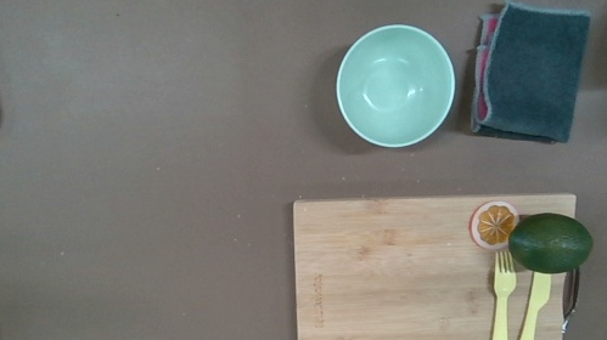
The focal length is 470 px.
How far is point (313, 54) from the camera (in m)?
0.52
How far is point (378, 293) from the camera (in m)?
0.56
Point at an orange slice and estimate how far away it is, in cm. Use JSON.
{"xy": [493, 221], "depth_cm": 54.4}
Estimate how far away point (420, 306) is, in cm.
56.9
